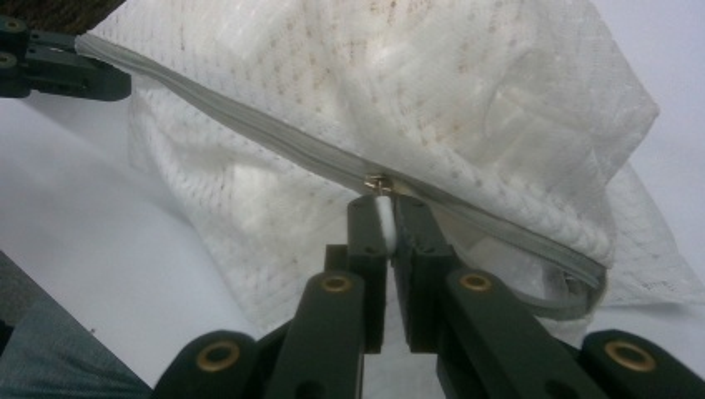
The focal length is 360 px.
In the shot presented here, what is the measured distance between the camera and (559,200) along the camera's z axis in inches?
3.47

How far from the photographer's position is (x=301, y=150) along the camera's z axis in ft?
0.363

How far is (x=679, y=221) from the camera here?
186 millimetres

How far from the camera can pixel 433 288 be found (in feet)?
0.241

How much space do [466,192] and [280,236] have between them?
0.075 metres

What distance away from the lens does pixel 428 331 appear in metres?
0.075

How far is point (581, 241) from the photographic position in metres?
0.085

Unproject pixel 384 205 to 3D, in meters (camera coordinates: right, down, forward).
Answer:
(0.009, 0.002, 0.096)

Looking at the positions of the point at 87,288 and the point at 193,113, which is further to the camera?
the point at 87,288

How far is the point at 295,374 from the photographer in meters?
0.048

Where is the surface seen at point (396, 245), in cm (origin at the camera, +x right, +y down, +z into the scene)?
(1.1, 1.1, 8.7)

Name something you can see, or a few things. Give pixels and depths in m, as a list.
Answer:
- small metal slider (378,180): 0.101 m

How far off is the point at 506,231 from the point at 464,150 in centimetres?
2.3

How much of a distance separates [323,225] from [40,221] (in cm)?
25.8

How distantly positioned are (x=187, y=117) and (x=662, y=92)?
258 millimetres

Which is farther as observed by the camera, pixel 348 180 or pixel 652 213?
pixel 652 213

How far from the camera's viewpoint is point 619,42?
22.7 cm

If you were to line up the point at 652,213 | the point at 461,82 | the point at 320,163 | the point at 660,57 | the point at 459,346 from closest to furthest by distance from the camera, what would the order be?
the point at 459,346
the point at 461,82
the point at 320,163
the point at 652,213
the point at 660,57
